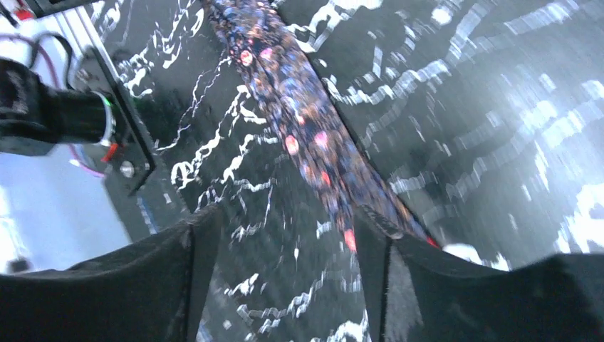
Estimate depth: the spot at pixel <179, 207>. Use cm.
33.5
Is the spot at pixel <68, 208> located more distant from the camera compared to the spot at pixel <539, 27>?
Yes
Which is nearest the camera out of the spot at pixel <103, 261> and the spot at pixel <365, 192>?
spot at pixel <103, 261>
Give the depth of the spot at pixel <488, 59> relative to the camera. Use cm.
17.2
need distance the spot at pixel <539, 27> to the spot at pixel <68, 208>
Use cm.
61.6
Does the gap between the lens and the spot at pixel <387, 145> exceed 40cm?
No
